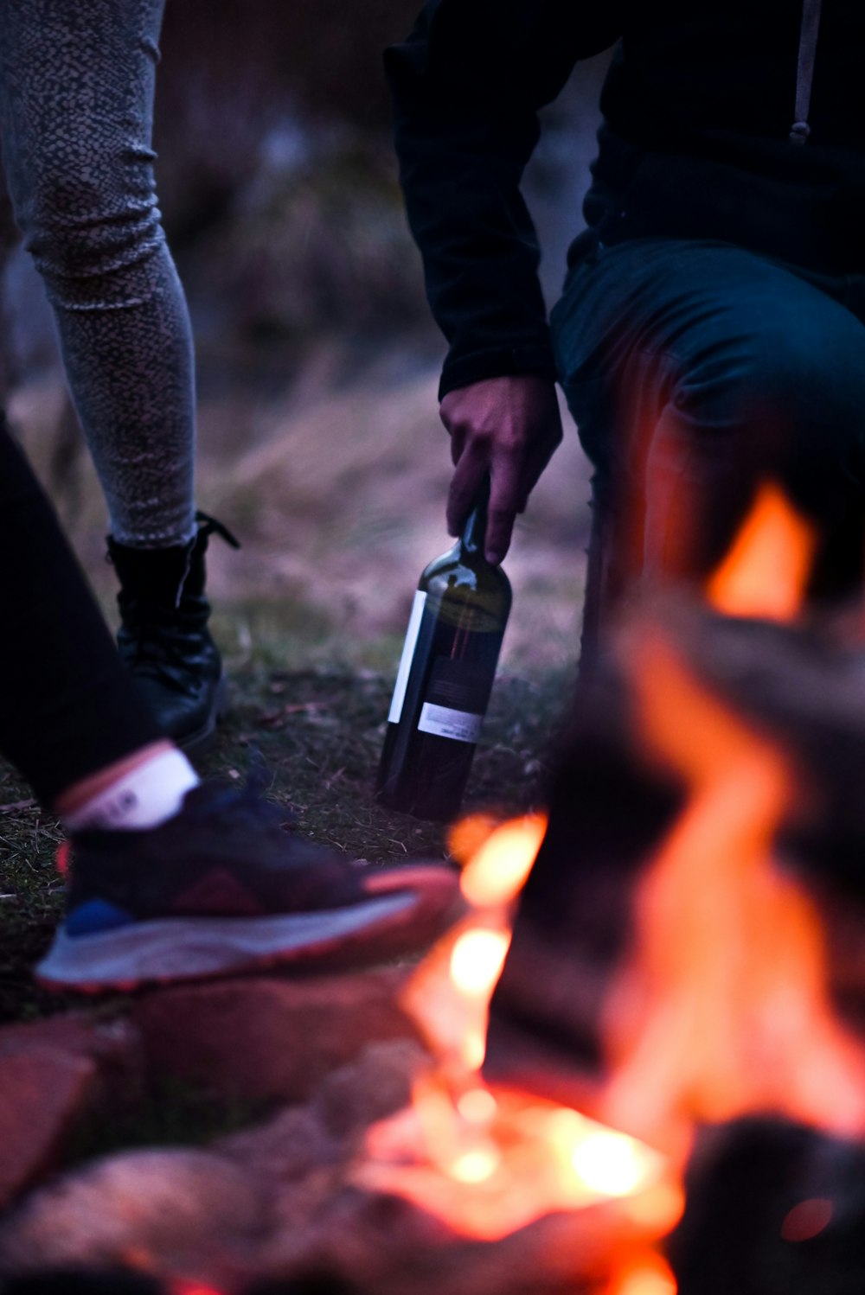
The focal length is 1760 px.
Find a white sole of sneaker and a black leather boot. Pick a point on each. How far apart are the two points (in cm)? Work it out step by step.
White sole of sneaker: pixel (260, 938), depth: about 106.0 cm
Black leather boot: pixel (172, 632), depth: about 163.2 cm
Offset across the image: about 23.4 cm
Depth offset = 163.2 - 106.0 = 57.2 cm
Straight-line distance = sqrt(offset across the image^2 + depth offset^2) = sqrt(23.4^2 + 57.2^2) = 61.8 cm
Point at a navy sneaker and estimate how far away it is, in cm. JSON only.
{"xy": [231, 899], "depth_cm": 105.8}
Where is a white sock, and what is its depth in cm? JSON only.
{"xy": [138, 795], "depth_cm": 107.0}
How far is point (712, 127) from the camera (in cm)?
142.3
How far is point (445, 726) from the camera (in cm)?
145.3
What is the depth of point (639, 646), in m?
1.019
